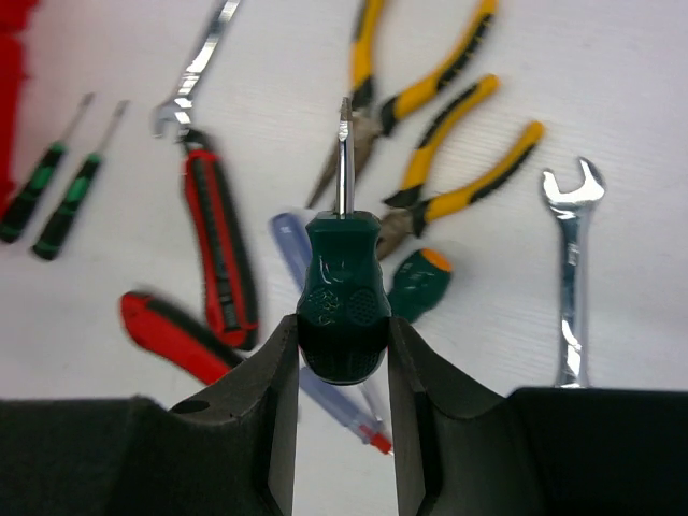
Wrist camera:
[INFO] which farther the spot at pixel (499, 259) or the spot at pixel (348, 490): the spot at pixel (348, 490)
[INFO] estimated depth of the spot at pixel (27, 387): 15.0 inches
[INFO] measured distance the spot at pixel (27, 83) to the spot at pixel (499, 259): 15.2 inches
[INFO] the spot at pixel (376, 321)/the spot at pixel (570, 309) farther from lens: the spot at pixel (570, 309)
[INFO] the spot at pixel (27, 83) depth value: 13.2 inches
[INFO] depth of the spot at pixel (85, 273): 13.6 inches
